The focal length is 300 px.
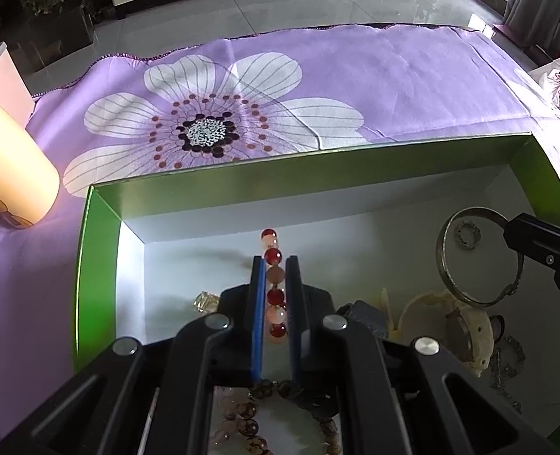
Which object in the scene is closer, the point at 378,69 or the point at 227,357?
the point at 227,357

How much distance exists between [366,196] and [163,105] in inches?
7.73

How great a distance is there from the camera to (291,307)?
3.55 inches

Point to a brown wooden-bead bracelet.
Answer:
(326, 427)

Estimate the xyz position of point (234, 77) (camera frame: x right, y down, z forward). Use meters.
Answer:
(-0.044, -0.144, 0.260)

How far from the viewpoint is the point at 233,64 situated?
26.6cm

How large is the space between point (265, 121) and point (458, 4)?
2338mm

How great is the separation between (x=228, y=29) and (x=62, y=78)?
80.1 centimetres

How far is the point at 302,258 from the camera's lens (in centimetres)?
18.5

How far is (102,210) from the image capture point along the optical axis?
0.13 metres

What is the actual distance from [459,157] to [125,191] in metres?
0.19

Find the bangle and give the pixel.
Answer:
(444,269)

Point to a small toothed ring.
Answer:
[466, 233]

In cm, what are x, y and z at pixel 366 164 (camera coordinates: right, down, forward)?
(4.4, -3.1, 14.5)

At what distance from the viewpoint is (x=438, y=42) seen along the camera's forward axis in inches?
12.38

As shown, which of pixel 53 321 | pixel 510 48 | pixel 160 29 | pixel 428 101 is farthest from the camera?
pixel 510 48

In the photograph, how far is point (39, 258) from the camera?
175 millimetres

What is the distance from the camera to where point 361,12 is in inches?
46.66

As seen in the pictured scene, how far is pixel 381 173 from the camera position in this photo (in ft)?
0.51

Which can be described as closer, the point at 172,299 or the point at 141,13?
the point at 172,299
